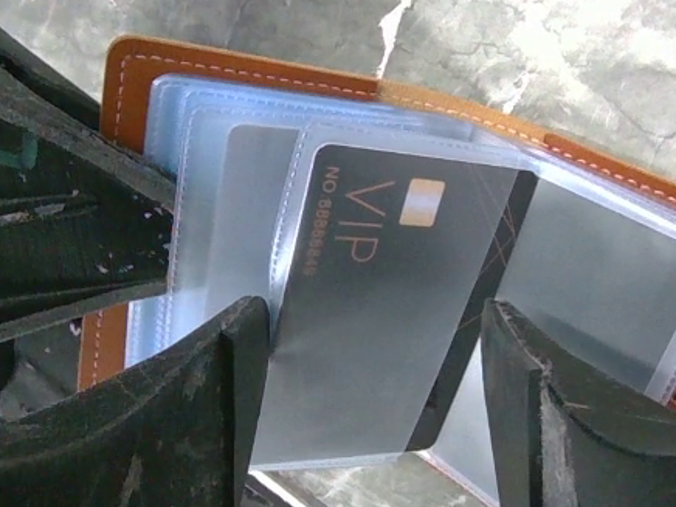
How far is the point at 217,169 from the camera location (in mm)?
140

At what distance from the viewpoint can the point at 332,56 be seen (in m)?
0.180

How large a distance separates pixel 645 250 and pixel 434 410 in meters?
0.068

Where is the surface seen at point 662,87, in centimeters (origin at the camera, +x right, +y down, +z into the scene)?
(6.9, -3.5, 13.6)

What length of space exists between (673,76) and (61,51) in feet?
0.662

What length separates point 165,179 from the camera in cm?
14.7

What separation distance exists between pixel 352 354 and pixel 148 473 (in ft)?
0.266

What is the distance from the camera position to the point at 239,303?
14.4 centimetres

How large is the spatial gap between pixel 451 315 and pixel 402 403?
0.027 meters

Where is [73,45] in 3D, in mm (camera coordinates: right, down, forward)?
(-90, -72, 238)

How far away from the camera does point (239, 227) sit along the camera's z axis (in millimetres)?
145

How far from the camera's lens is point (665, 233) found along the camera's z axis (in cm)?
13.7

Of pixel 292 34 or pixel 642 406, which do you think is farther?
pixel 292 34

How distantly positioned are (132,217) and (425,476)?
4.69 inches

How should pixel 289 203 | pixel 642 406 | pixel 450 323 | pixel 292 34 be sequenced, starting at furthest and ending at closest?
pixel 292 34 > pixel 450 323 > pixel 289 203 > pixel 642 406

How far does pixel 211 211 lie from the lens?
143 millimetres

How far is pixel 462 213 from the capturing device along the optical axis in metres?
0.150

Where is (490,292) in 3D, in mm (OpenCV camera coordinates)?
(38, 10, 164)

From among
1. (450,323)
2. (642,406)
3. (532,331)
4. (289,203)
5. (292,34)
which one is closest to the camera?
(642,406)

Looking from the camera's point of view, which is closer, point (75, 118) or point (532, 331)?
point (532, 331)

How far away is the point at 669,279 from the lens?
138 mm

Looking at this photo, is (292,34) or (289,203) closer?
(289,203)
